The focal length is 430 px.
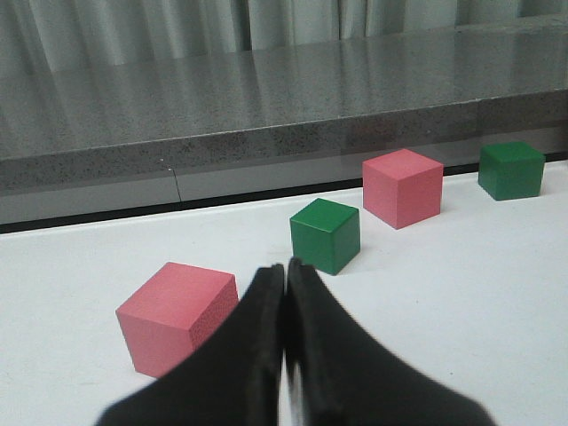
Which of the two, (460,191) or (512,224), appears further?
(460,191)

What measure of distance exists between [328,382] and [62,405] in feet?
1.05

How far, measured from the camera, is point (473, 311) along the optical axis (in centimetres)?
34.9

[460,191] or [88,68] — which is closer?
[460,191]

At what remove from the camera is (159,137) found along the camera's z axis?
1.694 ft

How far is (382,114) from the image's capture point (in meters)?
0.51

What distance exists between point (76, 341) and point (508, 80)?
58.5 centimetres

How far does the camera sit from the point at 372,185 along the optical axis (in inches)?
18.94

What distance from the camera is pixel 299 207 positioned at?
0.53 m

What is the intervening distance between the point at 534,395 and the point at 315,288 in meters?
0.26

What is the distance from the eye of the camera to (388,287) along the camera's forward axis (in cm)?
38.5

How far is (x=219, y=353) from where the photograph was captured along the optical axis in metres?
0.07

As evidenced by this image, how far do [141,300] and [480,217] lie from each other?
0.35m

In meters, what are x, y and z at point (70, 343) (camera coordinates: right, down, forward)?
(-0.178, 0.124, 0.365)

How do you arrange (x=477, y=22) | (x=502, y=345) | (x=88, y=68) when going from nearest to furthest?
1. (x=502, y=345)
2. (x=88, y=68)
3. (x=477, y=22)

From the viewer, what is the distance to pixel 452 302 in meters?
0.36

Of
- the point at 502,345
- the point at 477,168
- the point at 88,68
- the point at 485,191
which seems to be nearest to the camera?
the point at 502,345

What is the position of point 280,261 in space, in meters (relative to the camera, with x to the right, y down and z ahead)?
(-0.005, 0.068, 0.436)

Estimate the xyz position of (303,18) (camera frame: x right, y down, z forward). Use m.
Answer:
(0.047, -0.430, 1.075)

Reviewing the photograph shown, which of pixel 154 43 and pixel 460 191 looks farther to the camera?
pixel 154 43

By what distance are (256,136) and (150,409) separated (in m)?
0.47

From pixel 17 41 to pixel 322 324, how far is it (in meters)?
1.23

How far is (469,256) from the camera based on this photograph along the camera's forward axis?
1.354 ft
